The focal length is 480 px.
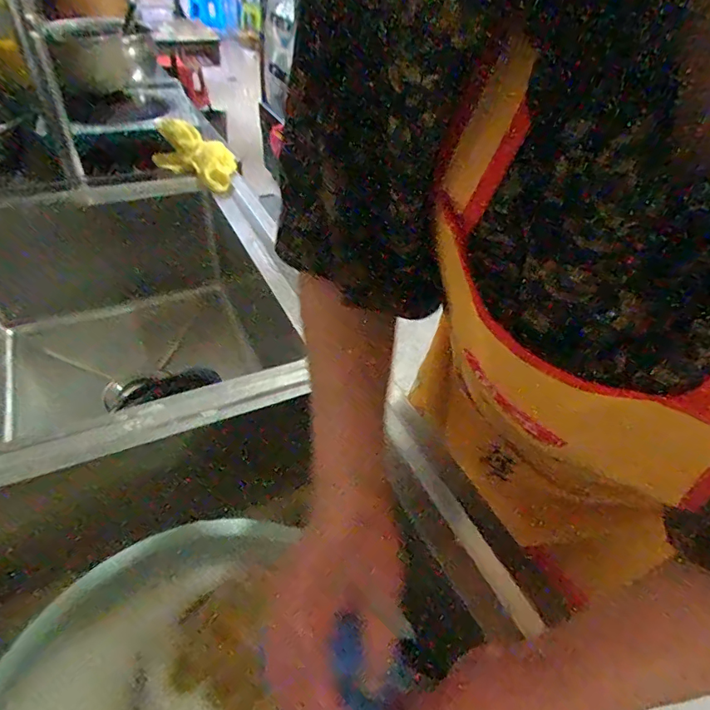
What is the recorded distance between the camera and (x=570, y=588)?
36.7 centimetres

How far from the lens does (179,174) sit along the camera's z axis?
826 millimetres

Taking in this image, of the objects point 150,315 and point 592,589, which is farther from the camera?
point 150,315

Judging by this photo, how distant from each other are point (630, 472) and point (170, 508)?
418 mm

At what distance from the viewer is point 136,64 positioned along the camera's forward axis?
101.1 cm

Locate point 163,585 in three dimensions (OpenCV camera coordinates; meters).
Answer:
(-0.185, 0.223, 0.463)

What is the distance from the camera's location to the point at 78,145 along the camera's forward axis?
0.713 metres

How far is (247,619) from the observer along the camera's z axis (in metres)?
0.460

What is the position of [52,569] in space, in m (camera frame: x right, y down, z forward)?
(-0.270, 0.191, 0.428)

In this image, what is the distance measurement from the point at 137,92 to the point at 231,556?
0.983 meters

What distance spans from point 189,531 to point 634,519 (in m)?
0.402

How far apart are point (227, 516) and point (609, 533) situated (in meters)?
0.353

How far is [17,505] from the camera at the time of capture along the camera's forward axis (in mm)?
418

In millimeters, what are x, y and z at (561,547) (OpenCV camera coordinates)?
(165, 153, 382)

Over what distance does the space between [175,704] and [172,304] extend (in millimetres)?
665

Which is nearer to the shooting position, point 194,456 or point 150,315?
point 194,456

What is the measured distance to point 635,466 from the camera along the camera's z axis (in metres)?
0.377

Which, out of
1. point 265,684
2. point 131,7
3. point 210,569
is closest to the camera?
point 265,684

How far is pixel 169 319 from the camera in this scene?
93.0cm

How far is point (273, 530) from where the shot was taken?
1.612 ft

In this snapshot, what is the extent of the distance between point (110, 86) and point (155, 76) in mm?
242

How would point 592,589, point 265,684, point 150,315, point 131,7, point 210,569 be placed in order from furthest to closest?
point 131,7, point 150,315, point 210,569, point 265,684, point 592,589

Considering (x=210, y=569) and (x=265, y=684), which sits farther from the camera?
(x=210, y=569)
